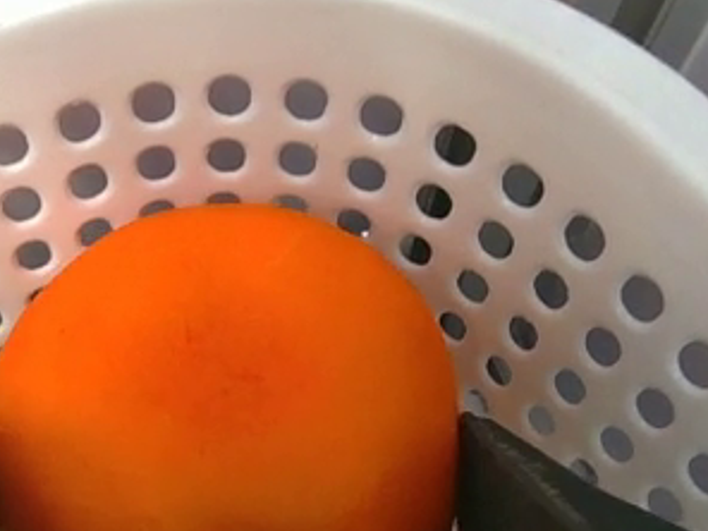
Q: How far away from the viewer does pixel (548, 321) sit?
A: 15.1 centimeters, roughly.
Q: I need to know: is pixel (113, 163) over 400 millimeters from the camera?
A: no
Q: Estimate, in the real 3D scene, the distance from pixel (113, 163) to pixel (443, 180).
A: Close to 5.2 centimeters.
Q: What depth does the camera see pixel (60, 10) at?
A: I'd estimate 12.6 centimeters.
